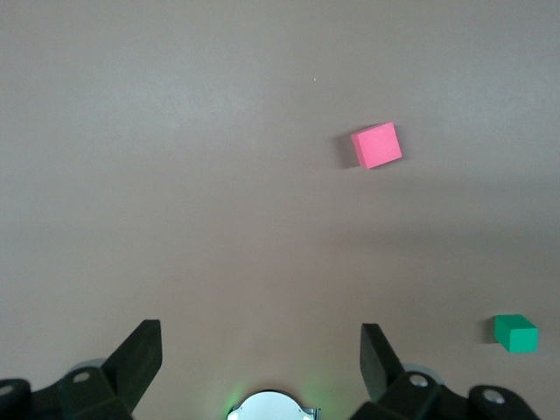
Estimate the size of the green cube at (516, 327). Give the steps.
Real size ≈ 7.2 cm
Edge pixels: (516, 314), (516, 352)
Apparent size = 352 - 314 = 38 px
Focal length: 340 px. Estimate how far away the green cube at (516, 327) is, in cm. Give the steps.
Depth = focal length × real size / apparent size = 340 × 7.2 / 38 = 64.4 cm
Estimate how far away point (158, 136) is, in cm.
61.5
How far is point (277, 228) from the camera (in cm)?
64.6
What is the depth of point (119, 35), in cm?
57.8
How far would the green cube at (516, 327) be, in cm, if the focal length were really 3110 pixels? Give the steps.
Depth = focal length × real size / apparent size = 3110 × 7.2 / 38 = 589.3 cm
